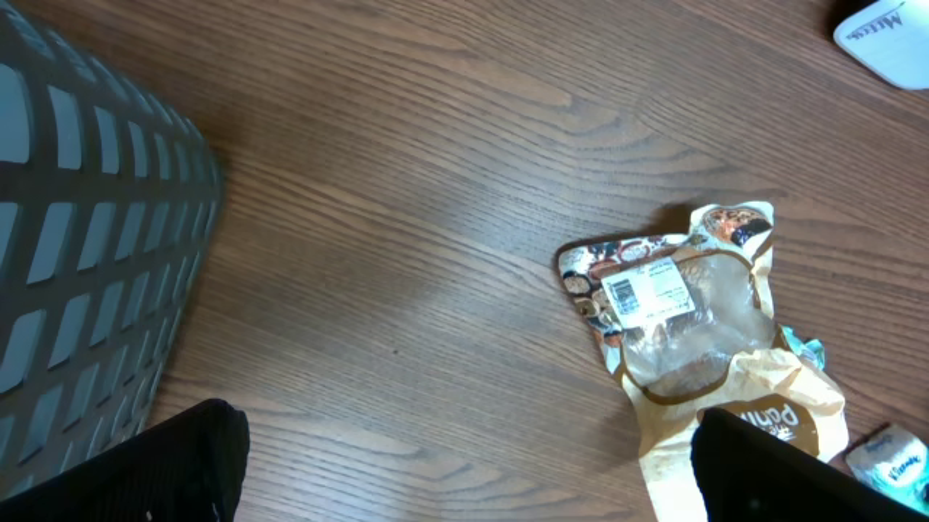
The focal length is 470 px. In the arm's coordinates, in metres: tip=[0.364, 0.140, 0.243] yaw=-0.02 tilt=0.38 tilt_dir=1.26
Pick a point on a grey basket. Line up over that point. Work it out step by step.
Grey basket: pixel (111, 186)
Spot straight below the gripper: (427, 276)
Error right in the image ≈ -0.115 m
Error up in the image ≈ 0.053 m
Image right, in the arm's axes = (cos(yaw), sin(yaw)) = (cos(-0.02), sin(-0.02)) = (1.000, -0.020)
Image up, in the arm's axes = (-sin(yaw), cos(yaw)) = (0.020, 1.000)
Move = error right · image right + error up · image up = -0.115 · (1.000, -0.020) + 0.053 · (0.020, 1.000) = (-0.114, 0.055) m
Target = tip + move = (0.364, 0.140) + (-0.114, 0.055) = (0.250, 0.195) m
Distance to move = √((-0.114)² + 0.055²) = 0.127 m
Already lined up (within 0.02 m)? 0.127 ≥ 0.02, so no
